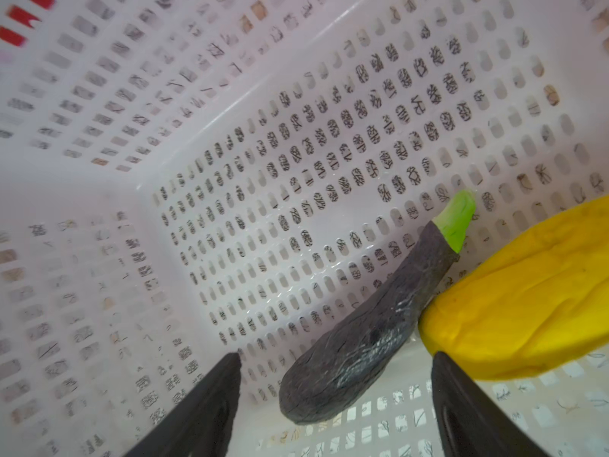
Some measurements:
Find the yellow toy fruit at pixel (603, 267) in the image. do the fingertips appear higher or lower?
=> lower
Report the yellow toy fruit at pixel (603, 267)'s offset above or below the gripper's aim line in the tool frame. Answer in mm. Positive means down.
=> -31
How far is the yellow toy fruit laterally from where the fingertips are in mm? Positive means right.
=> 99
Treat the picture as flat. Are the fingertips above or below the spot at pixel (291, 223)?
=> below
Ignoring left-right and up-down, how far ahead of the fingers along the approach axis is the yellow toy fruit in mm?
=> 14
